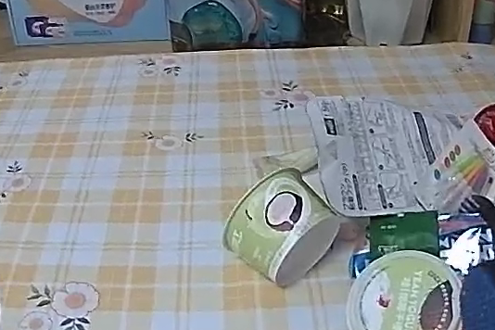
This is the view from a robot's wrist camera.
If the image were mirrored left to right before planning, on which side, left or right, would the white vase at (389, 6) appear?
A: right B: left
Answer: B
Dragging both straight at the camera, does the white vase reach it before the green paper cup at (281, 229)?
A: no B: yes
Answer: A
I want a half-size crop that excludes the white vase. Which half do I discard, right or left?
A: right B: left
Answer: A
